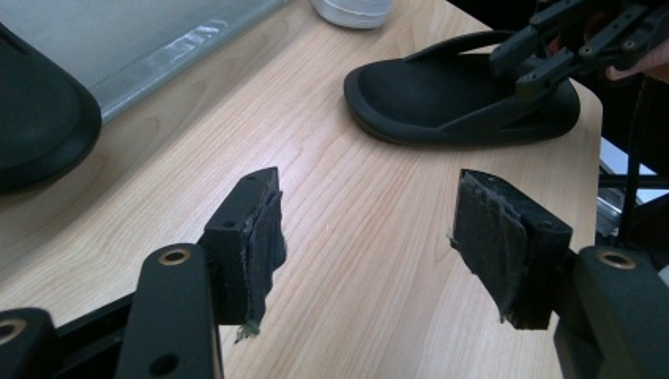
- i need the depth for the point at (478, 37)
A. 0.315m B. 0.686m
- A. 0.315m
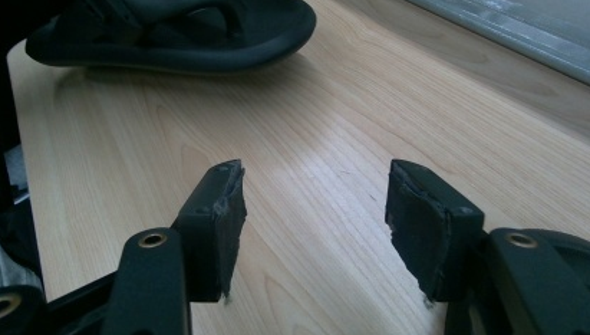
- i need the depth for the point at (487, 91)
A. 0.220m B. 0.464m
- A. 0.220m
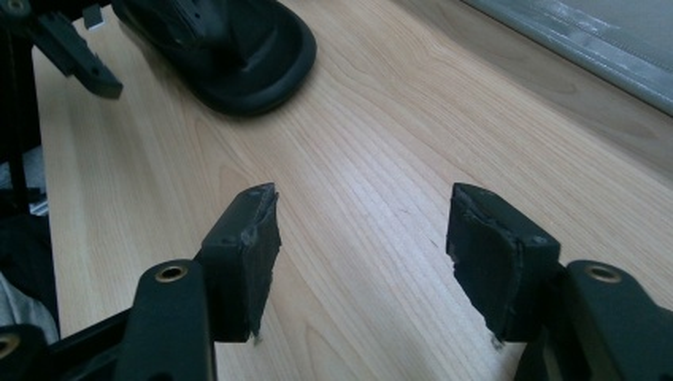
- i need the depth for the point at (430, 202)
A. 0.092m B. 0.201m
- B. 0.201m
